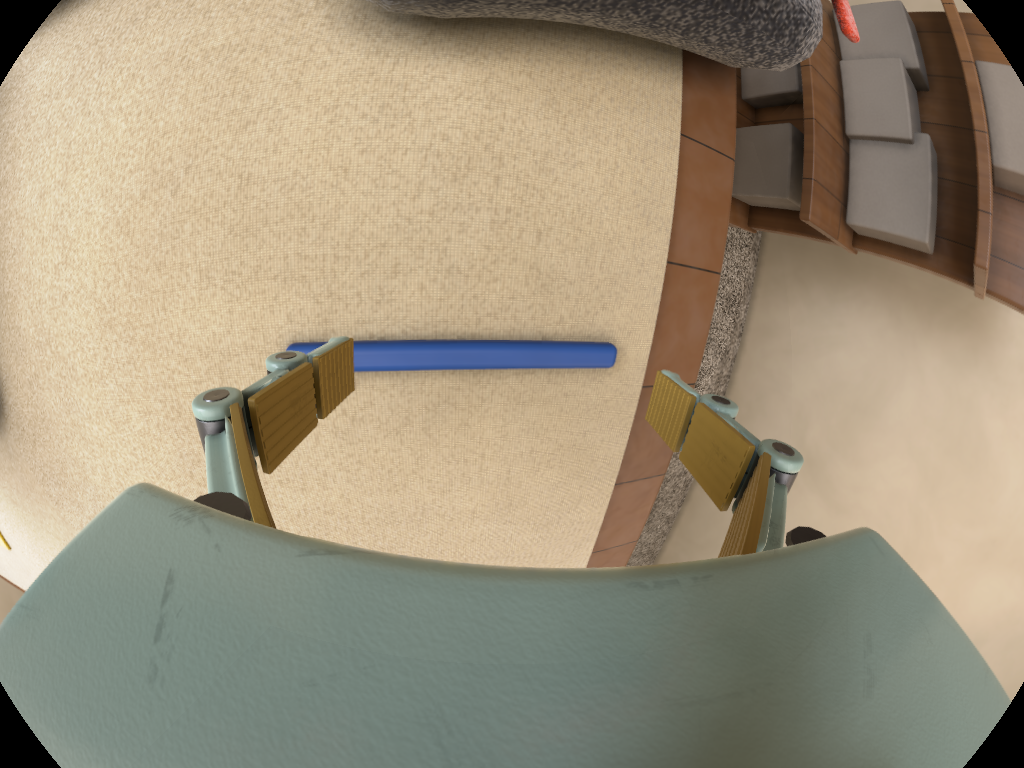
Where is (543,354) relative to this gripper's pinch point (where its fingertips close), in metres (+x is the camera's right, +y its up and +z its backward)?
(0.031, 0.023, -0.108)

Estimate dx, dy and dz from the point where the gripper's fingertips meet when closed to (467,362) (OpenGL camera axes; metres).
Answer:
(-0.033, 0.015, -0.092)

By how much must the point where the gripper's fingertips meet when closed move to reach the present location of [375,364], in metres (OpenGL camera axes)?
(-0.105, 0.013, -0.070)

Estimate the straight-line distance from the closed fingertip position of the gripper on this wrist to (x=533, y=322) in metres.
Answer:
0.121

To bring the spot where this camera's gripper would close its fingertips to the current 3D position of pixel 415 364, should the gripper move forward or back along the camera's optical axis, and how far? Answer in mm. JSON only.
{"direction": "forward", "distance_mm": 79}

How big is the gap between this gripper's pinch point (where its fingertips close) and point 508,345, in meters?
0.103

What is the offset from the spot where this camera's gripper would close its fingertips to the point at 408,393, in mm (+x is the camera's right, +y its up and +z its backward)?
(-86, -11, -102)

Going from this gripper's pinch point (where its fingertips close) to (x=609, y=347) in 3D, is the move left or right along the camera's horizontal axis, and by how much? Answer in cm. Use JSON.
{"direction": "right", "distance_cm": 9.6}

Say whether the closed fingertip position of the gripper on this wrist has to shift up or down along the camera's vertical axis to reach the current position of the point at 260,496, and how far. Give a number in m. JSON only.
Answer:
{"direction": "down", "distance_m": 0.027}

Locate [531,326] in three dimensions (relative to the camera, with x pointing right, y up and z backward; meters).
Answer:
(0.017, 0.050, -0.308)

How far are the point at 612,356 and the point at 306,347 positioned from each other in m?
0.270

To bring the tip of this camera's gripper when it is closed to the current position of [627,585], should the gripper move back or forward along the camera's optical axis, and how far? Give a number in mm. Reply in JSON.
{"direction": "back", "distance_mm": 171}

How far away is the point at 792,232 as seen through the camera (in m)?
0.715

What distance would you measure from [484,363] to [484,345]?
0.050 feet

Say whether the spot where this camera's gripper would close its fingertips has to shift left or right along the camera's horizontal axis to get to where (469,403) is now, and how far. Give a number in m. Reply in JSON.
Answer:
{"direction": "left", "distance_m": 0.035}

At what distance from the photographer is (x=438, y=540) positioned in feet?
1.264

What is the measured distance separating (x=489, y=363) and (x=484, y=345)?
16 mm

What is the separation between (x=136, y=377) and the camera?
8.18 inches

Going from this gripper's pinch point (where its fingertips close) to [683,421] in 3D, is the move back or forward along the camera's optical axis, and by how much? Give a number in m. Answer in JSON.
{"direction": "back", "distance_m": 0.034}

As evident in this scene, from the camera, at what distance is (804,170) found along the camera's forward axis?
1.480 feet
